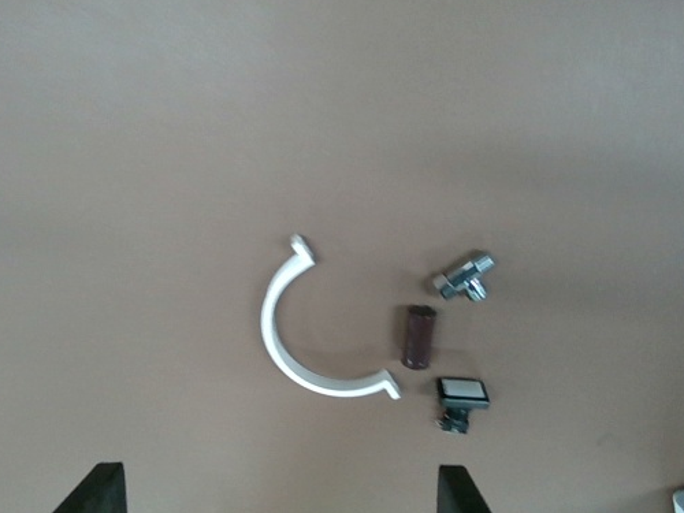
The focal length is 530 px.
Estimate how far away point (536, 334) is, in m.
0.549
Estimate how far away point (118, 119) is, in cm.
49.0
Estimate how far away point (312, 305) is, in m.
0.549
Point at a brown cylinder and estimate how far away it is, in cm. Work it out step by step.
Location: (422, 315)
Endpoints: (414, 369), (423, 305)
Size in the image = sqrt((423 - 414)^2 + (369 - 305)^2) = 65 px
True size ≈ 6.5 cm
Distance = focal length * true size / size in the image = 530 * 6.5 / 65 = 53.0 cm
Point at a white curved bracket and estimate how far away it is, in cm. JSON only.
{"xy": [375, 383], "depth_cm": 55.4}
